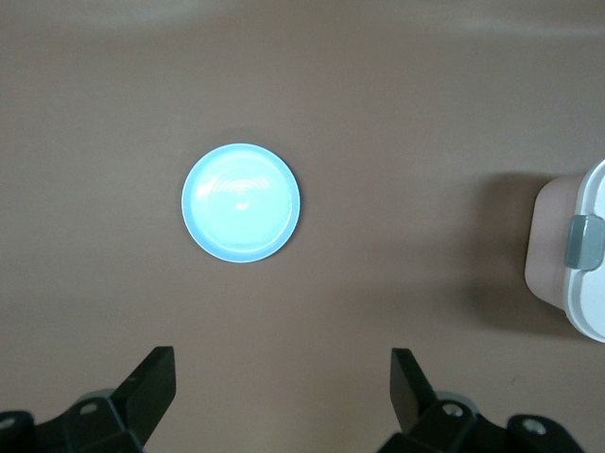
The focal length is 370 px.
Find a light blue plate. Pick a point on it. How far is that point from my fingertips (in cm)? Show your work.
Where the fingertips would meet: pixel (282, 368), depth ≈ 16.4 cm
Light blue plate: pixel (240, 205), depth ≈ 58.1 cm
Ahead = object depth − fingertip depth = 58.1 − 16.4 = 41.7 cm
Right of the fingertips ≈ -9.3 cm
Down from the fingertips ≈ -10.2 cm
Distance = √(ahead² + right² + down²) = √(41.7² + (-9.3)² + (-10.2)²) = 43.9 cm
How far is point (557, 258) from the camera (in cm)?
48.7
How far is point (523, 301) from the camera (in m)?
0.593
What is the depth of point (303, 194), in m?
0.587
